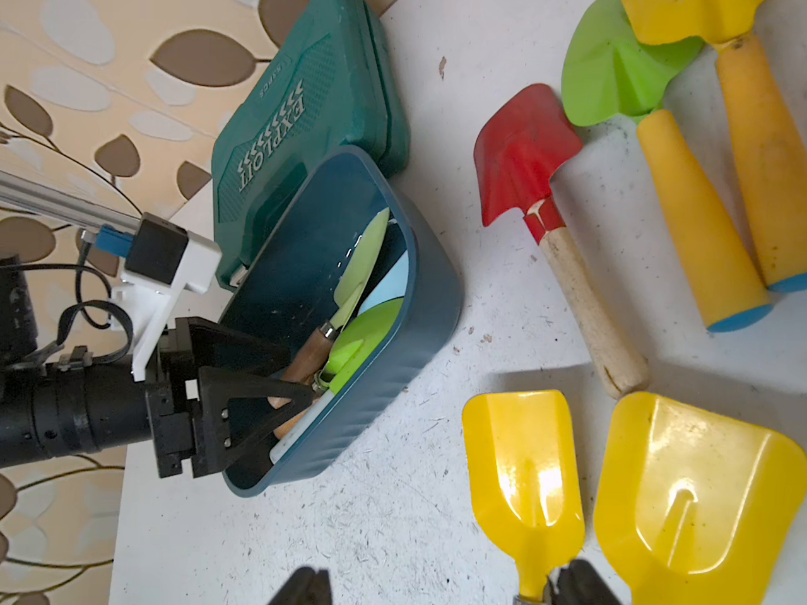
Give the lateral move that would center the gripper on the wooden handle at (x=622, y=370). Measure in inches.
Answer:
3.5 inches right
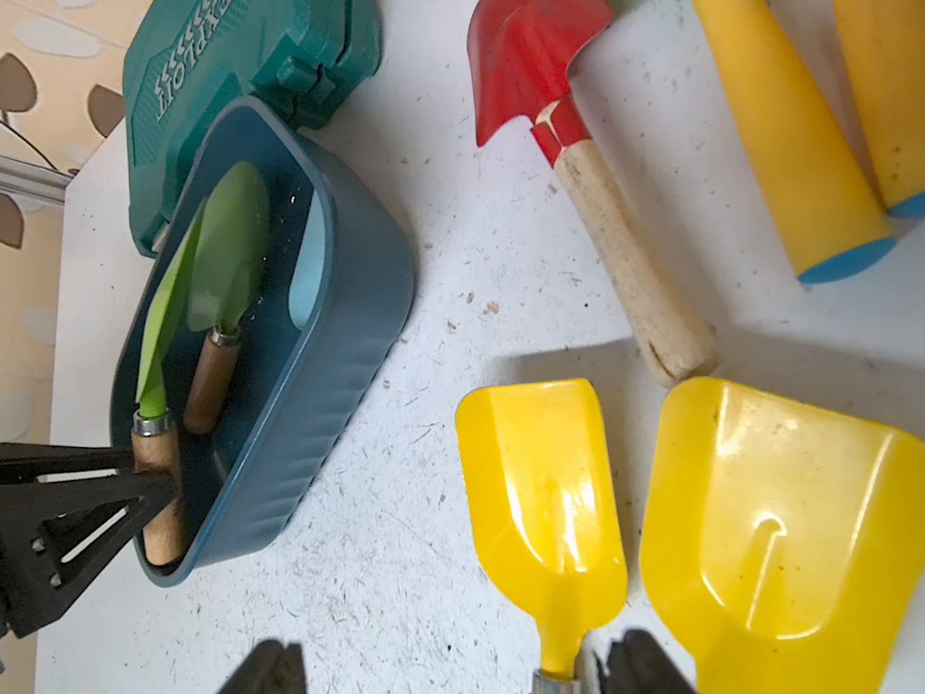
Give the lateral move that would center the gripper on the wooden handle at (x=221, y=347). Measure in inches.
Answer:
5.5 inches left
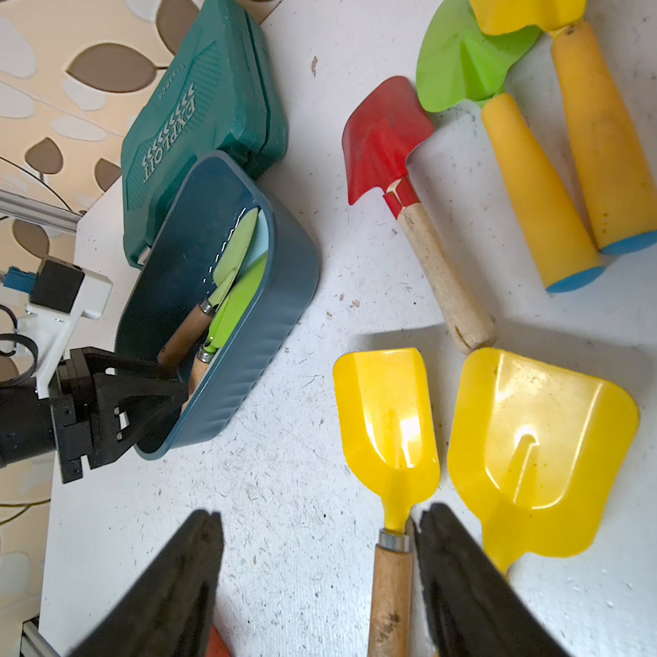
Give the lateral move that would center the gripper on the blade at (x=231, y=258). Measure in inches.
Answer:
3.0 inches left
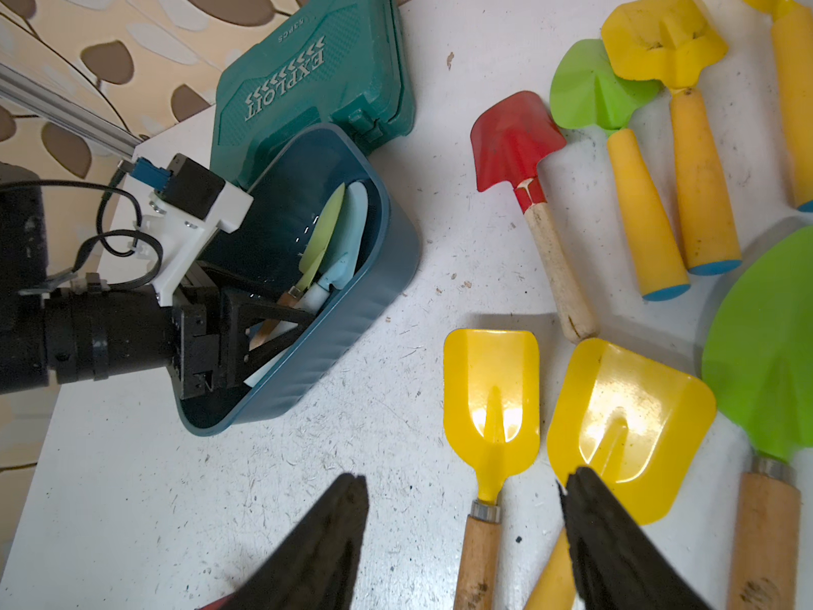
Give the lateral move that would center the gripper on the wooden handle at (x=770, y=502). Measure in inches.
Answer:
5.5 inches right
